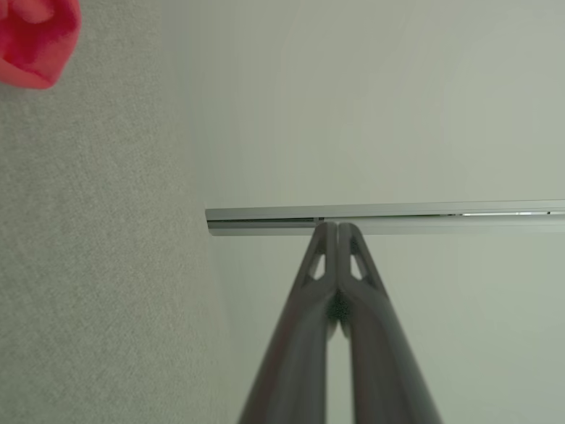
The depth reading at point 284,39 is 60 cm.
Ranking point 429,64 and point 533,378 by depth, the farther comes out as point 533,378.
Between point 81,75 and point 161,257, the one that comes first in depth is point 81,75.
